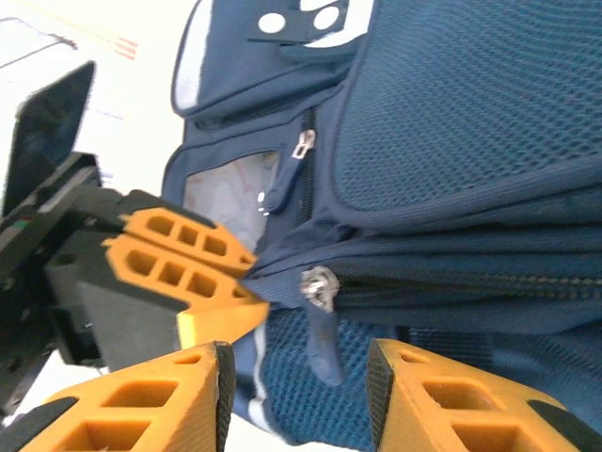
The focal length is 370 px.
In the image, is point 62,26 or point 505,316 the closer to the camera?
point 505,316

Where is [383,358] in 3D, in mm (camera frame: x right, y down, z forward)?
(18, 29, 79)

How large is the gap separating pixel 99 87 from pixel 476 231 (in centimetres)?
66.9

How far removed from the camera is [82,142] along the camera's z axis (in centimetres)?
60.1

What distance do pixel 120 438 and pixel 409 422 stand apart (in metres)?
0.05

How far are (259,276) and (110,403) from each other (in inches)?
3.27

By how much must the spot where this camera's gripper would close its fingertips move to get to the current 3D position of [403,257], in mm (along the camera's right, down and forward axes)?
(27, -25, 6)

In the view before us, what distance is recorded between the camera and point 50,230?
129 millimetres

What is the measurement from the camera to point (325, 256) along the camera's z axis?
0.374 ft

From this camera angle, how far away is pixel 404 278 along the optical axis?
0.315 feet

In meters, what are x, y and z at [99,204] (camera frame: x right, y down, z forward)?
(-0.079, -0.008, 0.146)

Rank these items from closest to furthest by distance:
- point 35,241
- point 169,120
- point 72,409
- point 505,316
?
point 72,409, point 505,316, point 35,241, point 169,120

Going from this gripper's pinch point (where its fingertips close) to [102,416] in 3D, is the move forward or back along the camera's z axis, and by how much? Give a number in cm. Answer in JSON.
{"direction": "back", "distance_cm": 3.5}

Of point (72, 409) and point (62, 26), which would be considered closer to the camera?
point (72, 409)

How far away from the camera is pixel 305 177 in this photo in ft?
0.65

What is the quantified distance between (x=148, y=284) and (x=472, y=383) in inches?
4.11

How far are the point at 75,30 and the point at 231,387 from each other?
668mm

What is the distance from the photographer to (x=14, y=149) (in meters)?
0.10

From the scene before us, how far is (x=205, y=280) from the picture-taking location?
14.5 centimetres

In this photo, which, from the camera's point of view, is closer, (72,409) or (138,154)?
(72,409)

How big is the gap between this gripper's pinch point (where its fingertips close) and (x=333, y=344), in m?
0.03

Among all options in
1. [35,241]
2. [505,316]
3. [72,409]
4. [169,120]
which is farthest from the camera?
[169,120]

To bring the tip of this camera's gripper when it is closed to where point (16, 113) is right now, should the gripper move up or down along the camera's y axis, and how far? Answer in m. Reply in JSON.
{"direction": "up", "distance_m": 0.062}

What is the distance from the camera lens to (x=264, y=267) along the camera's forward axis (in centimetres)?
14.4

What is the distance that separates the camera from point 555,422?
0.06m

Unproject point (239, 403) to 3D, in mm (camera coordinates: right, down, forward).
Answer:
(-26, 78, 161)
